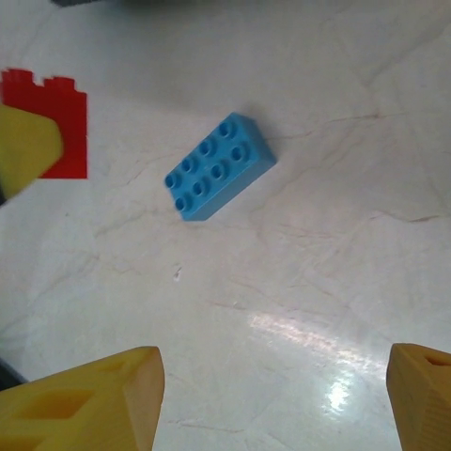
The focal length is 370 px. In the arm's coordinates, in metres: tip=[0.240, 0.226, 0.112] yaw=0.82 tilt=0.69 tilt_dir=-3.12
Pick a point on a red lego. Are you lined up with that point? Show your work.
Red lego: at (56, 101)
Going straight down, the gripper lands at: (378, 300)
Error right in the image ~ -0.115 m
Error up in the image ~ 0.094 m
Image right, in the arm's axes = (cos(yaw), sin(yaw)) = (cos(0.82), sin(0.82)) = (0.682, 0.731)
Image up, in the arm's axes = (-sin(yaw), cos(yaw)) = (-0.731, 0.682)
Move = error right * image right + error up * image up = -0.115 * (0.682, 0.731) + 0.094 * (-0.731, 0.682) = (-0.147, -0.020) m
Goal = tip + move = (0.240, 0.226) + (-0.147, -0.020) = (0.093, 0.206) m
Distance to move = sqrt((-0.147)**2 + (-0.020)**2) = 0.148 m
Lined up (within 0.02 m)? 0.148 >= 0.02, so no
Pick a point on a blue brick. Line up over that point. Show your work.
Blue brick: at (233, 155)
Going straight down, the gripper lands at: (378, 300)
Error right in the image ~ -0.067 m
Error up in the image ~ 0.075 m
Image right, in the arm's axes = (cos(yaw), sin(yaw)) = (cos(0.82), sin(0.82)) = (0.682, 0.731)
Image up, in the arm's axes = (-sin(yaw), cos(yaw)) = (-0.731, 0.682)
Move = error right * image right + error up * image up = -0.067 * (0.682, 0.731) + 0.075 * (-0.731, 0.682) = (-0.101, 0.002) m
Goal = tip + move = (0.240, 0.226) + (-0.101, 0.002) = (0.139, 0.228) m
Distance to move = sqrt((-0.101)**2 + 0.002**2) = 0.101 m
Lined up to begin with (within 0.02 m)? 0.101 >= 0.02, so no
